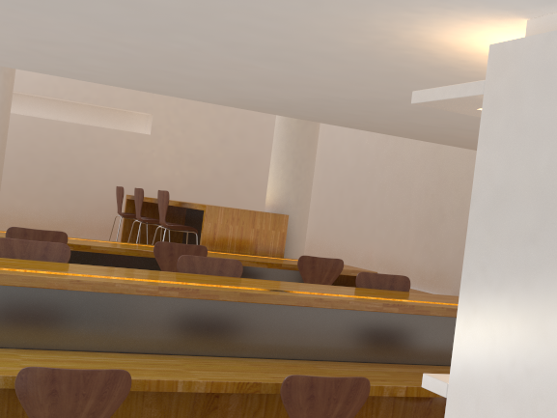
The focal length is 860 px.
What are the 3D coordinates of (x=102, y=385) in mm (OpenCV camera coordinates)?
(-611, 618, 3055)

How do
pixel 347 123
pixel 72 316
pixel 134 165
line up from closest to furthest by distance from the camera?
1. pixel 347 123
2. pixel 72 316
3. pixel 134 165

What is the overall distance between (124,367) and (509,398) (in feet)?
9.60

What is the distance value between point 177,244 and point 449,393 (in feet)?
17.3

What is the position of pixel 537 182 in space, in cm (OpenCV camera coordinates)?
(25, -3, 81)

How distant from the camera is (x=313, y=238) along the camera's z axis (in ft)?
37.2

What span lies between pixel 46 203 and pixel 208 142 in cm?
211

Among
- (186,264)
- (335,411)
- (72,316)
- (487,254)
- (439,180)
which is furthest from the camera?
(439,180)

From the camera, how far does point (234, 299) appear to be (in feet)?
13.3

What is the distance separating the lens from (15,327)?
3.72 m

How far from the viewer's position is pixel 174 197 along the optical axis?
10944 mm

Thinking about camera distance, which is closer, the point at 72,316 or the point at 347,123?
the point at 347,123

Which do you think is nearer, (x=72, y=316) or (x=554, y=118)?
(x=554, y=118)

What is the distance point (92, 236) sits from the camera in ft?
34.8

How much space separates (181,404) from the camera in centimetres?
395

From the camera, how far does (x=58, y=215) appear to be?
1044 cm

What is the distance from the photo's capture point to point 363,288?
5.27m

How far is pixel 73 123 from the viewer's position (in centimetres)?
1045

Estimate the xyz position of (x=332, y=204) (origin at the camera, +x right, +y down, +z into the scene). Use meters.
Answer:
(0.69, -0.06, 10.90)

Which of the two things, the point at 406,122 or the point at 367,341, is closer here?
the point at 406,122

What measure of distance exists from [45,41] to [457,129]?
0.92 meters

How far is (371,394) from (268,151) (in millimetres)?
7808

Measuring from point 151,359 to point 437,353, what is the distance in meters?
1.58
